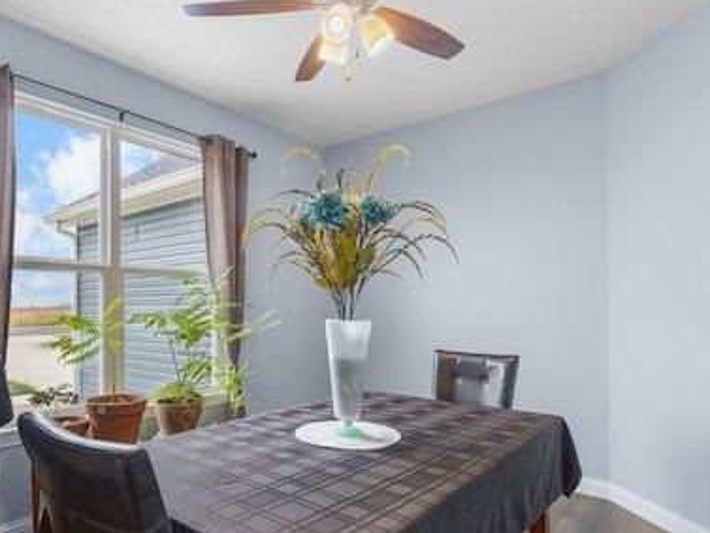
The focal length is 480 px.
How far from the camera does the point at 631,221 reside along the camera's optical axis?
3.20 m

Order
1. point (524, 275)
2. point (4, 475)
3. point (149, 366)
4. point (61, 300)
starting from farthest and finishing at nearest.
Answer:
point (524, 275), point (149, 366), point (61, 300), point (4, 475)

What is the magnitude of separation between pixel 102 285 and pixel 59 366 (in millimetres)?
538

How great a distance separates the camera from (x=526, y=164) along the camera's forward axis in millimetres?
3651

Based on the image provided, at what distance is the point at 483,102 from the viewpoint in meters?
3.82

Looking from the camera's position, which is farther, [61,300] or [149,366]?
[149,366]

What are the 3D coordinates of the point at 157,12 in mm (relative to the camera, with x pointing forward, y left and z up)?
(2385, 996, 1241)

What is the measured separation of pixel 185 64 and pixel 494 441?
2662 millimetres

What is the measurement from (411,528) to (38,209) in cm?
254

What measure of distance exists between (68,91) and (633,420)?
3794 mm

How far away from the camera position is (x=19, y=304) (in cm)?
230

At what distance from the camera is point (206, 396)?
318cm

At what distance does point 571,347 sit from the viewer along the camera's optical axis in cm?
339

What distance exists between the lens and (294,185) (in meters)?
4.35

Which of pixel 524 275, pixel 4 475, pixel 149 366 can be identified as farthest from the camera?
pixel 524 275

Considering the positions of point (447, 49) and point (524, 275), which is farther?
point (524, 275)

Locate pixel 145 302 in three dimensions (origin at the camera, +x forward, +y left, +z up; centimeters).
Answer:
(303, 142, -25)

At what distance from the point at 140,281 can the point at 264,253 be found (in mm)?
1119

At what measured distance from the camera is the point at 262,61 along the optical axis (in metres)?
2.95

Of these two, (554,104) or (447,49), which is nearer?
(447,49)

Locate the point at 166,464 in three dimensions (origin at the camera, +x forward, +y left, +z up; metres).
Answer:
(1.26, 0.55, -0.57)

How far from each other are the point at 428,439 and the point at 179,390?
178 centimetres

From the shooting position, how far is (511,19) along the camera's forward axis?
2.75 m
